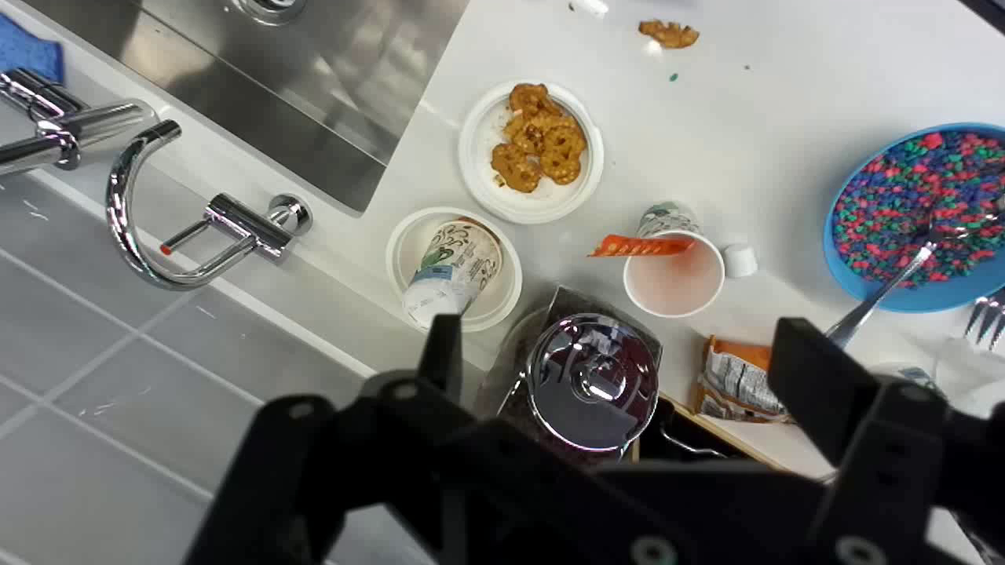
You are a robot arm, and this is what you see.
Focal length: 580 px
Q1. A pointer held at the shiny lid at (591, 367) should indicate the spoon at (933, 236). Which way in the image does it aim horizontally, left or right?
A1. right

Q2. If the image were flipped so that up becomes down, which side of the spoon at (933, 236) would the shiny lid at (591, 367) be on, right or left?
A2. left

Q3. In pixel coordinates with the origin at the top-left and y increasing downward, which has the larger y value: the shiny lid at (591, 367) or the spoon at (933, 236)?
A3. the shiny lid

